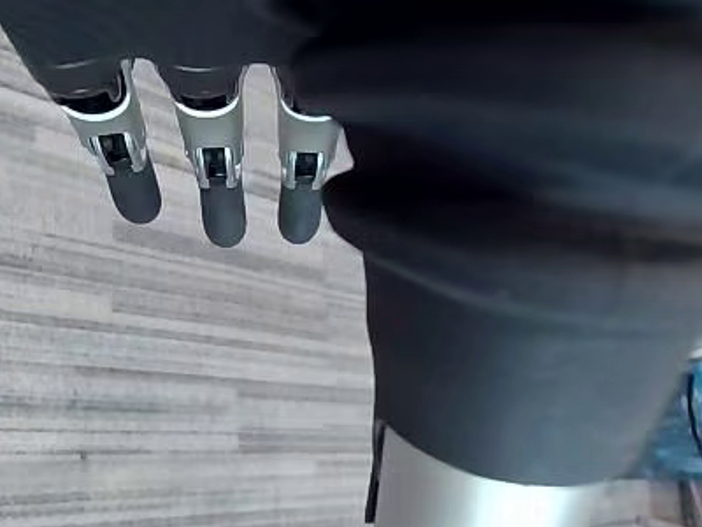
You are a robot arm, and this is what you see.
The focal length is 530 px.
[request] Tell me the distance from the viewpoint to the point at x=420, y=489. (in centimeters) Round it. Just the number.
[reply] 8
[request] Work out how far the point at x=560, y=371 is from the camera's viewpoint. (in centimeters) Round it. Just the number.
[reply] 7
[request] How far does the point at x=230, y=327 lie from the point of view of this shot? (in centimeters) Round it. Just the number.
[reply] 72
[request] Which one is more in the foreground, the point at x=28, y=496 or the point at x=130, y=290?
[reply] point at x=28, y=496
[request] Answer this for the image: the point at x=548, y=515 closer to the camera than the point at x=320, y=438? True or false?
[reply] true
